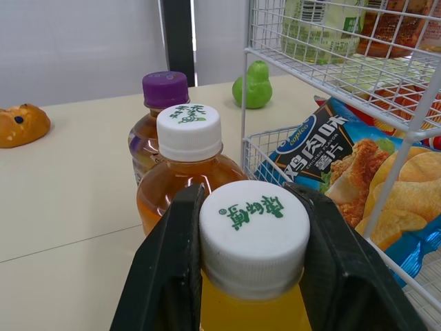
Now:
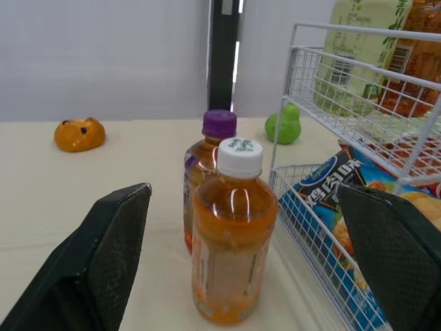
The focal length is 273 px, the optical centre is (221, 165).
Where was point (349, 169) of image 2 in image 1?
[332, 129]
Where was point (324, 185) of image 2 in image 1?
[304, 150]
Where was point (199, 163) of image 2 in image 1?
[148, 144]
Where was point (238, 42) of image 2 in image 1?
[192, 1]
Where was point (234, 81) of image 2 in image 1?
[195, 49]
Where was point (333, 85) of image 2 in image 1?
[306, 23]
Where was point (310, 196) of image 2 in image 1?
[290, 165]
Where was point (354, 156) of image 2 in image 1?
[335, 113]
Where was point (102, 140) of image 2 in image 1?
[46, 128]
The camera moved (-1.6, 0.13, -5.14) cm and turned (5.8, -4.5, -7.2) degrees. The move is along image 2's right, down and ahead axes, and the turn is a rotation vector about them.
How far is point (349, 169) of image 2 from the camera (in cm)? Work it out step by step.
In image 1: (332, 129)
Lens distortion: small
Without the rotation = (332, 129) rotated by (-5.8, 4.5, 7.2) degrees = (359, 172)
Shift in x = 359 − 349 = 10 px
Pixels from centre = 359 − 221 = 138 px
Depth = (focal length × move right − pixels from centre × move ahead) ÷ shift = (273 × (-1.6) − 138 × (-5.14)) ÷ 10 = (-436.8 − (-709.32)) ÷ 10 = 272.52 ÷ 10 = 27.3 cm
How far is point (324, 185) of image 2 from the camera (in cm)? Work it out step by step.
In image 1: (304, 150)
Lens distortion: small
Without the rotation = (304, 150) rotated by (-5.8, 4.5, 7.2) degrees = (328, 190)
Shift in y = 190 − 185 = 5 px, too small to triangulate
Depth ≈ 29.6 cm
